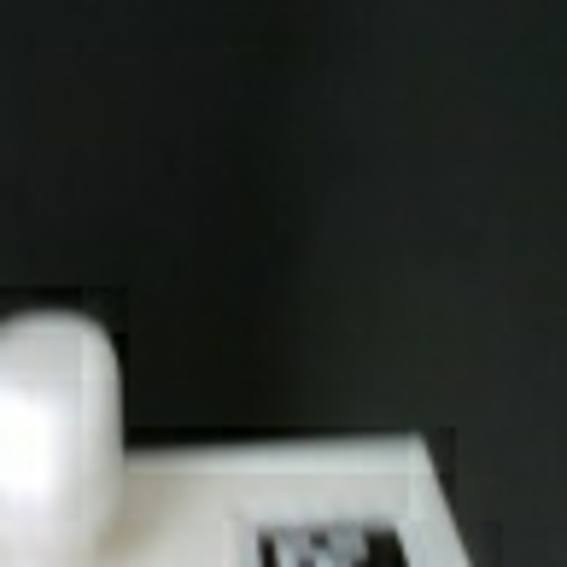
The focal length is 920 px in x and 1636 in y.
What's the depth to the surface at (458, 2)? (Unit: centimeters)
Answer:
17.9cm.
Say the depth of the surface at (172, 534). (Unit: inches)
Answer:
Its depth is about 5.0in.
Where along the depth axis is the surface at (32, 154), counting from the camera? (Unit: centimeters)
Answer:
Depth: 17.6cm.
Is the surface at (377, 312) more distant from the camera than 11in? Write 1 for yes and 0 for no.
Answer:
0
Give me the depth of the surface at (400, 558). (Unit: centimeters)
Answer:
It's roughly 12.3cm from the lens.
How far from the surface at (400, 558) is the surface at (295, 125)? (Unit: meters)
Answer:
I'd say 0.070m.
